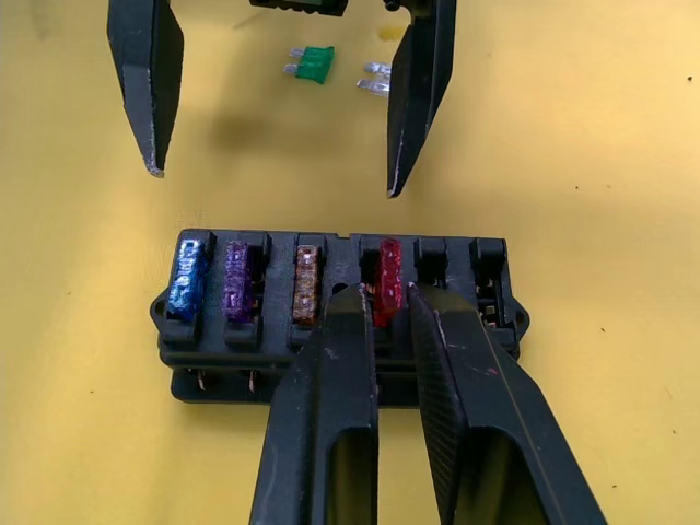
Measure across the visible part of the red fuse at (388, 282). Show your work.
Actual size ≈ 2.2 cm
Edge pixels: (388, 238), (388, 319)
Apparent size = 319 - 238 = 81 px
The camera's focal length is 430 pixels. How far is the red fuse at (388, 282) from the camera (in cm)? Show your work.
Depth = focal length · actual size / apparent size = 430 · 2.2 / 81 = 11.7 cm
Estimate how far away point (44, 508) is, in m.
0.11
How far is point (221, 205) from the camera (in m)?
0.15
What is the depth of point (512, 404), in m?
0.06
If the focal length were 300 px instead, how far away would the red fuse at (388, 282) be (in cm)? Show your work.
Depth = focal length · actual size / apparent size = 300 · 2.2 / 81 = 8.1 cm
